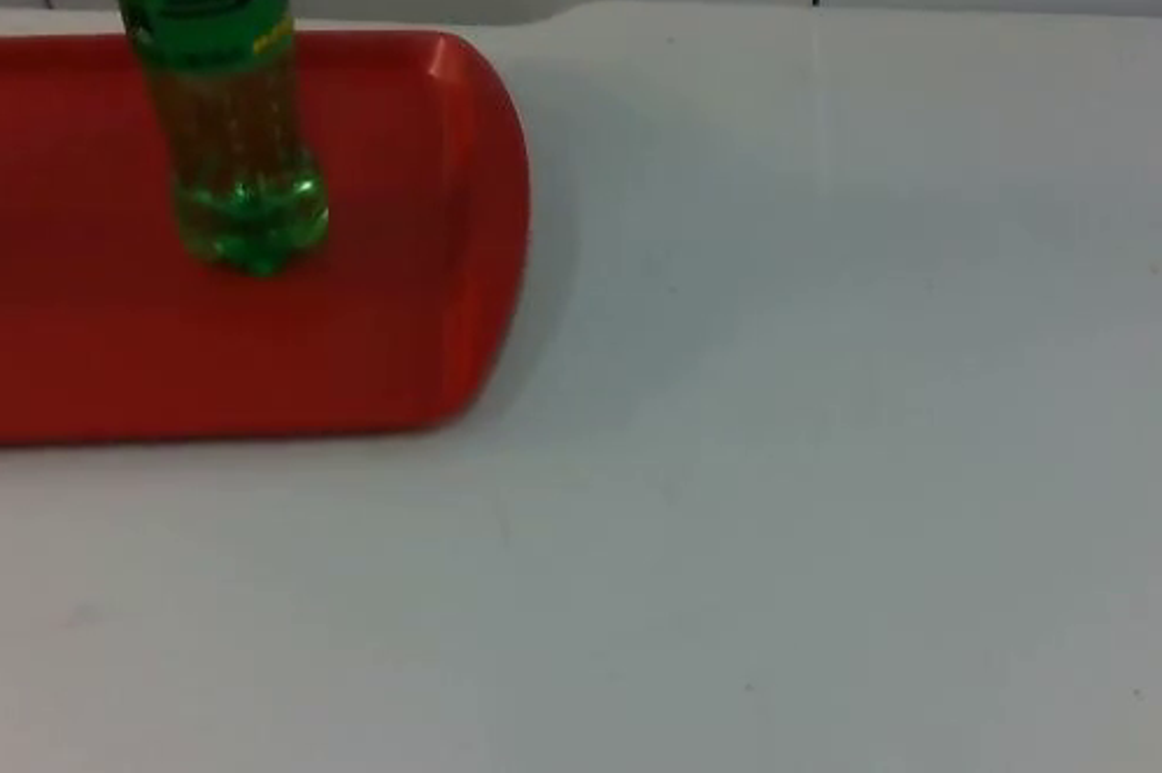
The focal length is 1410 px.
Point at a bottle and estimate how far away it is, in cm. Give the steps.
Position in the image: (203, 5)
Edges: (158, 113), (298, 88)
Apparent size = √((298 − 158)² + (113 − 88)²) = 142 px
Real size ≈ 5.2 cm
Depth = focal length × real size ÷ apparent size = 1410 × 5.2 ÷ 142 = 51.6 cm
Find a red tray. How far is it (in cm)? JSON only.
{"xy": [50, 315], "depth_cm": 56.4}
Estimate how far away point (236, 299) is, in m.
0.574
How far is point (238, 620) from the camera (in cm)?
47.5
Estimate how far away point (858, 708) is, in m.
0.456
